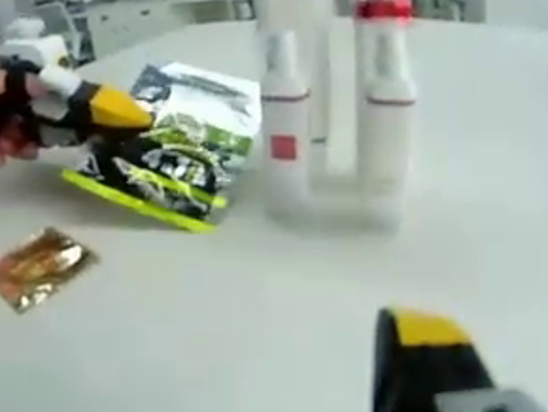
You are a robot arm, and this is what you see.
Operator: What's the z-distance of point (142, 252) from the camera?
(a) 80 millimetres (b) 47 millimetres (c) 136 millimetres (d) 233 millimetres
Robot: d
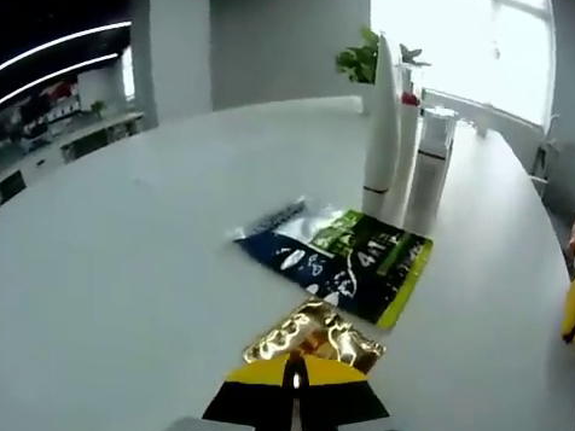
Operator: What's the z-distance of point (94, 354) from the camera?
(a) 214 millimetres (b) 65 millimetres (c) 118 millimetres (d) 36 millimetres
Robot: c
